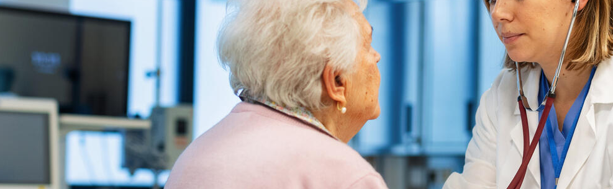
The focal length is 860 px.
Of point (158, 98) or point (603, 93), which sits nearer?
point (603, 93)

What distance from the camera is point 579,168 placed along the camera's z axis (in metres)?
1.46

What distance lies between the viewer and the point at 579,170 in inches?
57.7

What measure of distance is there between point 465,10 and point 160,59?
186 centimetres

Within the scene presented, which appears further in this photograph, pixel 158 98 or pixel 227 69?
pixel 158 98

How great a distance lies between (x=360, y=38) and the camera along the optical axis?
1.22m

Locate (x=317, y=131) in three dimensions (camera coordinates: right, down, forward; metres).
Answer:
(0.01, 0.05, 1.14)

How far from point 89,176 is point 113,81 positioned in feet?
4.23

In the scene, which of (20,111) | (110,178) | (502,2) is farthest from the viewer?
(110,178)

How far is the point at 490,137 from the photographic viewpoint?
169 cm

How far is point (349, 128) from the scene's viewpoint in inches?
50.9

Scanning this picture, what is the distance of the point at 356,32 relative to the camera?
1.20 m

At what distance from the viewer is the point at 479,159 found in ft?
5.52

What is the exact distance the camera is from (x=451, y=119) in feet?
16.4

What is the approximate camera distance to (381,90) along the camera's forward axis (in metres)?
5.42

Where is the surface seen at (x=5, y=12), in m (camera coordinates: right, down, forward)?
(-1.24, -0.34, 3.59)

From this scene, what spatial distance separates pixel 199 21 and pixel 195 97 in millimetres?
487

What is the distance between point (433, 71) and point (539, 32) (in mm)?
3646

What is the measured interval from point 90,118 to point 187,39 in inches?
76.8

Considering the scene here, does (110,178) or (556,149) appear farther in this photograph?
(110,178)

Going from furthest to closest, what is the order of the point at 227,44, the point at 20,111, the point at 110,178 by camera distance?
the point at 110,178 → the point at 20,111 → the point at 227,44

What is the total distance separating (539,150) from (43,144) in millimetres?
2242

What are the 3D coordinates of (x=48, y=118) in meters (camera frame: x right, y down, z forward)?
(-0.98, 0.09, 3.31)
